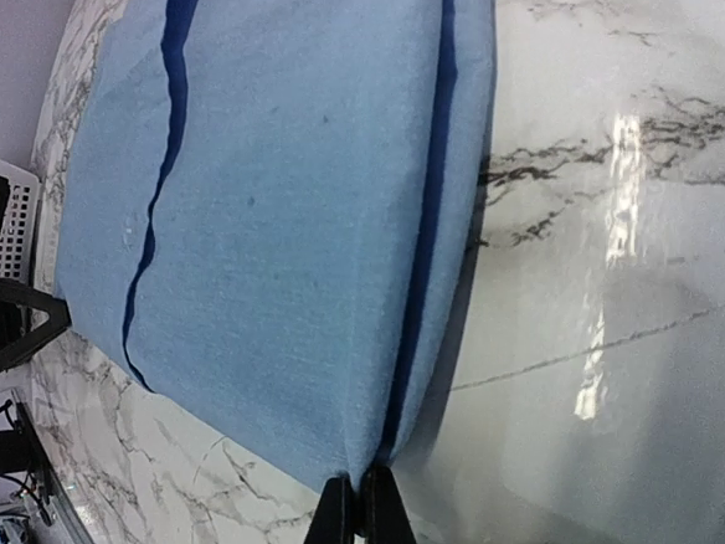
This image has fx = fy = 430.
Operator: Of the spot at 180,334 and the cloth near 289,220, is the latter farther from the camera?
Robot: nope
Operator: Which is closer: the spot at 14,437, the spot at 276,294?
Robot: spot at 276,294
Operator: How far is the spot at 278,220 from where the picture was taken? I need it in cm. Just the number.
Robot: 13.2
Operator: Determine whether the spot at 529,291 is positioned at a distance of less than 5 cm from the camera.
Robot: nope
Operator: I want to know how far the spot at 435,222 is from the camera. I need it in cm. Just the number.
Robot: 10.0
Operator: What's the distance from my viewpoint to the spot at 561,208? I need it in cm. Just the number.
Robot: 8.9
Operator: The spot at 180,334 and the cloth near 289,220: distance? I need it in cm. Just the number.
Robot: 7.6
